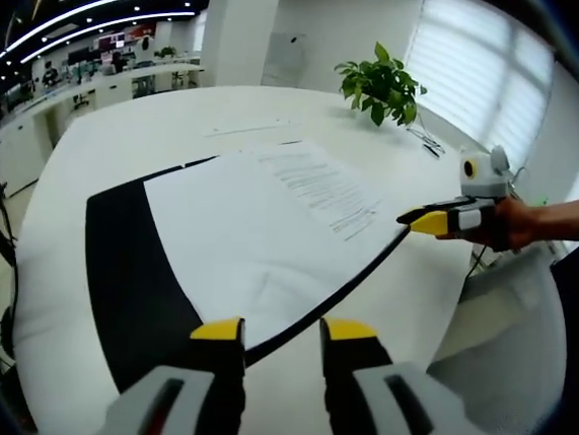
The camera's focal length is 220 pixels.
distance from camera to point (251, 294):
200 mm
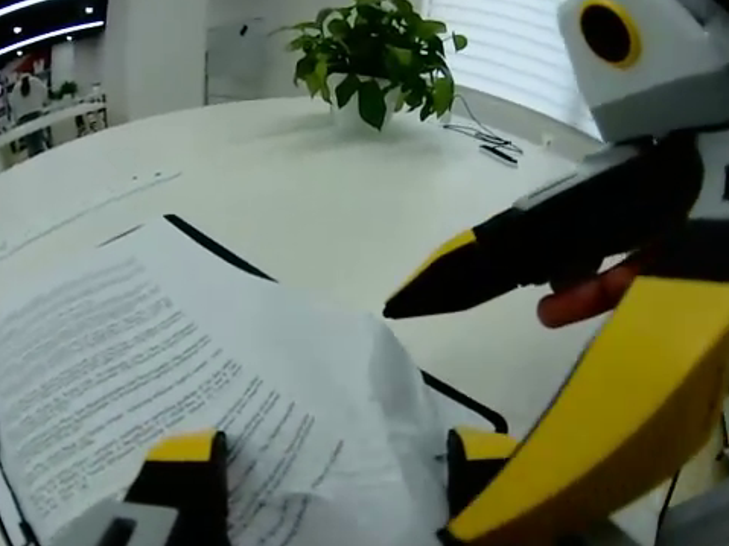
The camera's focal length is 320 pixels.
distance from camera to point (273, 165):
406 mm
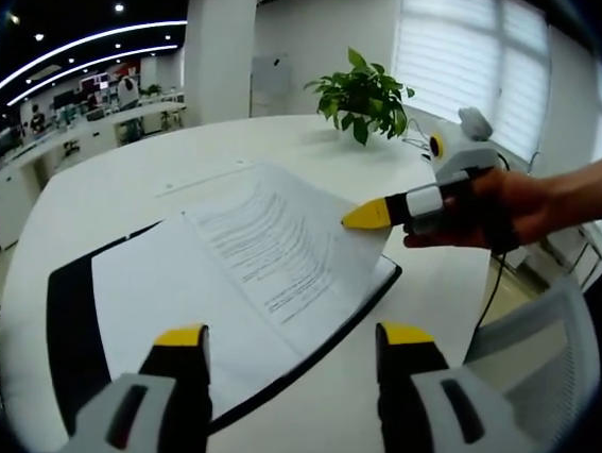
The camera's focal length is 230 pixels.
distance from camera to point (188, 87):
2242 mm
